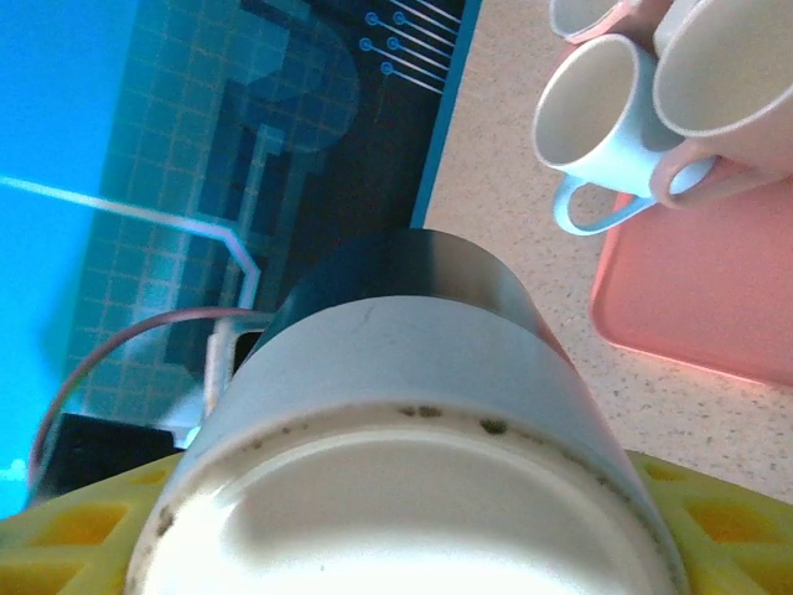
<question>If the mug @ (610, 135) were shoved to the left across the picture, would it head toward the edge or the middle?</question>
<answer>The middle</answer>
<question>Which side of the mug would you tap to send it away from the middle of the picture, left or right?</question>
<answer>Left</answer>
